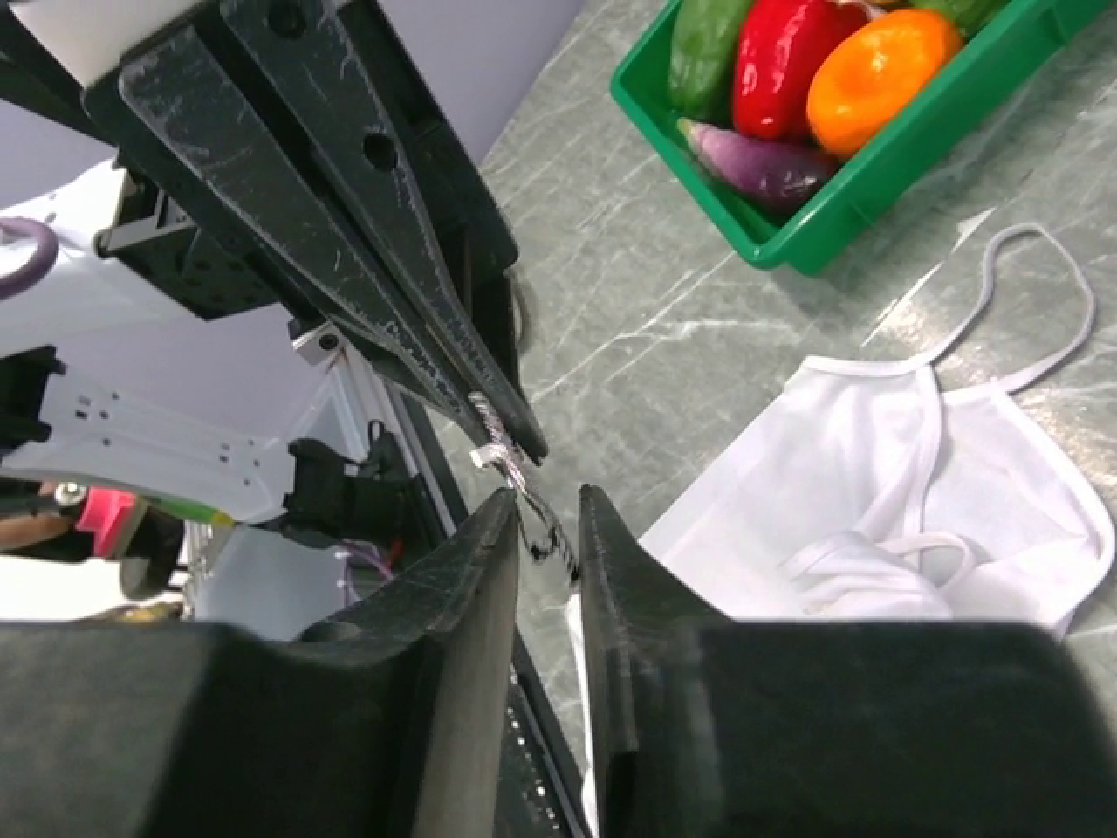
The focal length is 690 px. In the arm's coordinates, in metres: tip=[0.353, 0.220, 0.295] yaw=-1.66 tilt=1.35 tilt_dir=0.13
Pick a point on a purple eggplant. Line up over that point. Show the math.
Purple eggplant: at (777, 175)
Going straight down, the gripper lands at: (901, 596)
Error right in the picture ≈ -0.036 m
Error up in the picture ≈ 0.258 m
Picture right, in the arm's axes = (cos(yaw), sin(yaw)) = (cos(-1.66), sin(-1.66)) = (-0.089, -0.996)
Picture up, in the arm's axes = (-sin(yaw), cos(yaw)) = (0.996, -0.089)
Move = error right × picture right + error up × picture up = -0.036 × (-0.089, -0.996) + 0.258 × (0.996, -0.089) = (0.260, 0.013) m
Goal = tip + move = (0.353, 0.220) + (0.260, 0.013) = (0.613, 0.233) m
Distance to move = √(0.260² + 0.013²) = 0.260 m
Lined up before moving (within 0.02 m)? 0.260 ≥ 0.02, so no
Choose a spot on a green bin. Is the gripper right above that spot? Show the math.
Green bin: at (1030, 30)
Going straight down, the gripper lands at: (901, 596)
Error right in the picture ≈ 0.102 m
Error up in the picture ≈ 0.270 m
Picture right, in the arm's axes = (cos(yaw), sin(yaw)) = (cos(-1.66), sin(-1.66)) = (-0.089, -0.996)
Picture up, in the arm's axes = (-sin(yaw), cos(yaw)) = (0.996, -0.089)
Move = error right × picture right + error up × picture up = 0.102 × (-0.089, -0.996) + 0.270 × (0.996, -0.089) = (0.260, -0.126) m
Goal = tip + move = (0.353, 0.220) + (0.260, -0.126) = (0.613, 0.094) m
Distance to move = √(0.260² + (-0.126)²) = 0.289 m
Lined up (within 0.02 m)? 0.289 ≥ 0.02, so no
